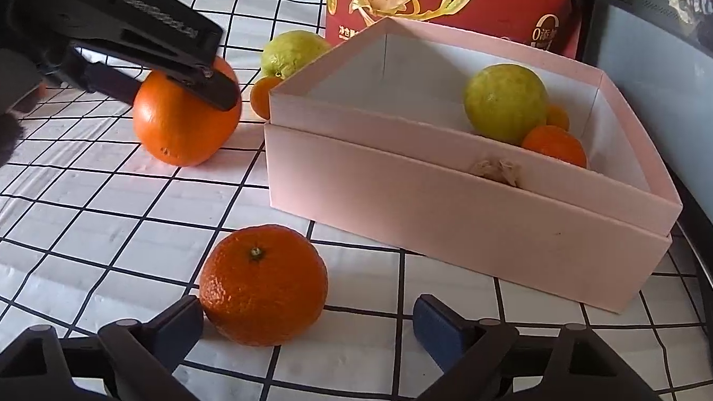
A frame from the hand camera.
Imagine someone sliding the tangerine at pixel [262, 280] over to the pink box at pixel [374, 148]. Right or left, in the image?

Right.

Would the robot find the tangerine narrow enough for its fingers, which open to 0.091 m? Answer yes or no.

Yes.

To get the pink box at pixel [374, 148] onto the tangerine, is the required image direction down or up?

Down.

